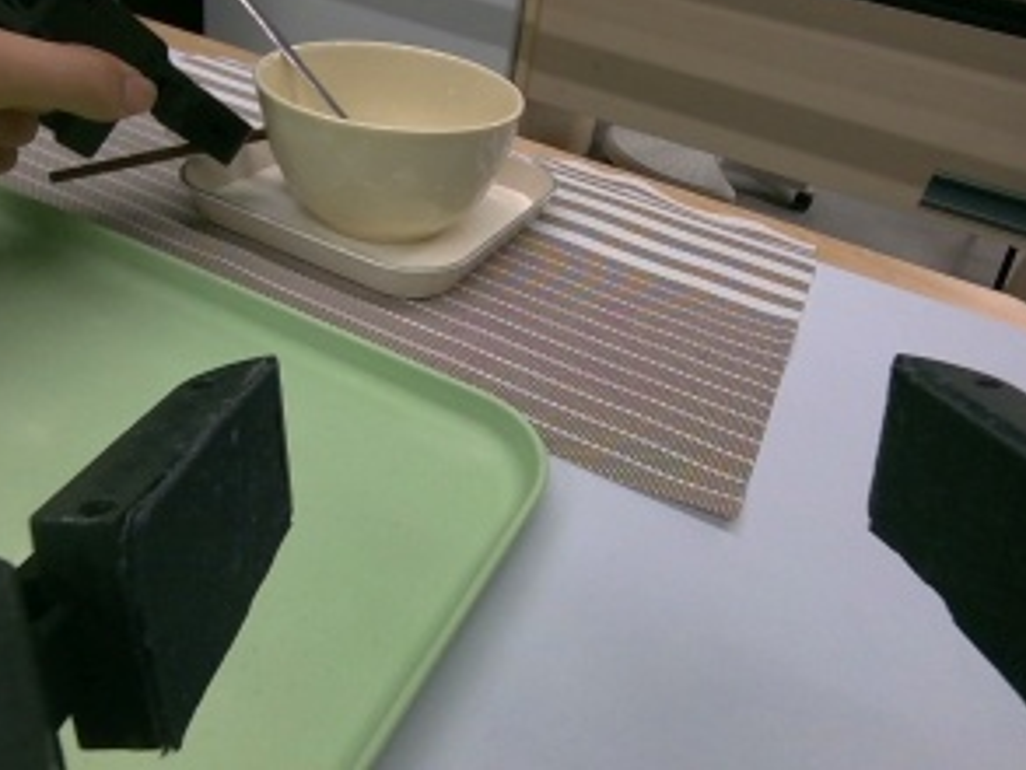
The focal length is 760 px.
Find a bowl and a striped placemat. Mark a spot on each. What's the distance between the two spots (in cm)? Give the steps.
Bowl: at (386, 169), depth ≈ 31.1 cm
Striped placemat: at (618, 323), depth ≈ 33.8 cm
Gap in the image plane ≈ 11.6 cm
Depth gap = 33.8 − 31.1 = 2.7 cm
Straight-line distance = √(gap in the image plane² + depth gap²) = √(11.6² + 2.7²) = 11.9 cm
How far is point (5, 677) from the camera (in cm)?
4.9
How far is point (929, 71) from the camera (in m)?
1.206
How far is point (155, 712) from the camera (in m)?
0.065
